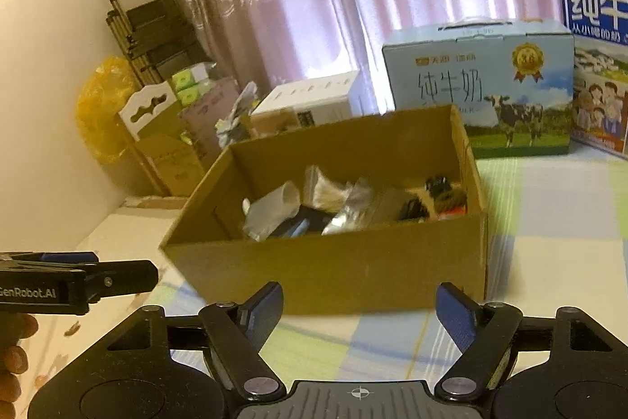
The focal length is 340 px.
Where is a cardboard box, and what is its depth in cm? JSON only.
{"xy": [314, 102], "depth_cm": 51.3}
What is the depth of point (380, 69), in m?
1.391
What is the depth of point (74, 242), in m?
1.205
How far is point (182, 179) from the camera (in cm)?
118.2
